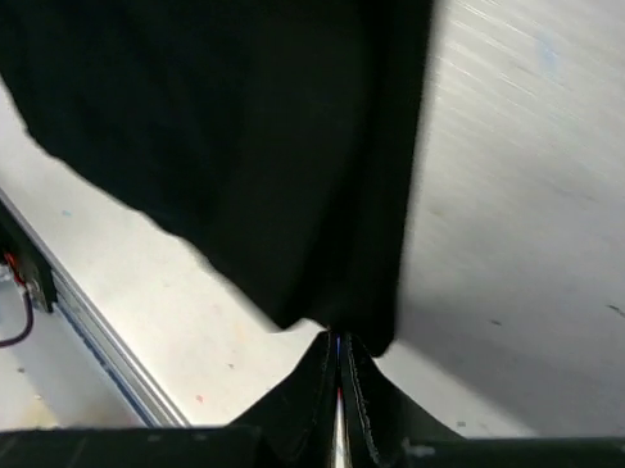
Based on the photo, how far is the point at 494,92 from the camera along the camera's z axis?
0.105 meters

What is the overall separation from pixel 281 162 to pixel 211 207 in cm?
4.8

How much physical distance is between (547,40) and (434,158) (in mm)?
38

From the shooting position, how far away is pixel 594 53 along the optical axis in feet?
0.289

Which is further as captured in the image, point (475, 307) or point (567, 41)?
point (475, 307)

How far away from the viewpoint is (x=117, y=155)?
22.2 centimetres

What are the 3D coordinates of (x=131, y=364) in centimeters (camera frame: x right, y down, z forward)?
(-13.9, 10.1, 39.4)

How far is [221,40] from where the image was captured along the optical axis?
0.146m

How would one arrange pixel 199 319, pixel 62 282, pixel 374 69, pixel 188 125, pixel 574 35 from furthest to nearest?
pixel 62 282 → pixel 199 319 → pixel 188 125 → pixel 374 69 → pixel 574 35

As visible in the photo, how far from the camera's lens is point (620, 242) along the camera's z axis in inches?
3.85

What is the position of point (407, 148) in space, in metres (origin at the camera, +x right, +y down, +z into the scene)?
(0.024, -0.022, 0.126)

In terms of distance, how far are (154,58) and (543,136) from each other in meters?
0.132

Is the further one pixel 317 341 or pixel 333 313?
pixel 333 313

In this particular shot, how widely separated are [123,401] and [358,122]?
0.424m

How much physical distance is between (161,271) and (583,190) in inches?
9.20

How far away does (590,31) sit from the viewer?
87 millimetres

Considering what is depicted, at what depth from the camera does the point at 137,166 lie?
0.214 m

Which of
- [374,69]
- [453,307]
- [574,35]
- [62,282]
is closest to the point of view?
[574,35]

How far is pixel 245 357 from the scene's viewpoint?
250 mm

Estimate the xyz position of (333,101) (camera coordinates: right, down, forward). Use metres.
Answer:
(0.005, -0.033, 0.126)

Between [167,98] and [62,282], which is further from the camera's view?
[62,282]

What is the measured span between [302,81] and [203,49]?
4.2 cm

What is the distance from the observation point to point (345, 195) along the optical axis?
137 millimetres
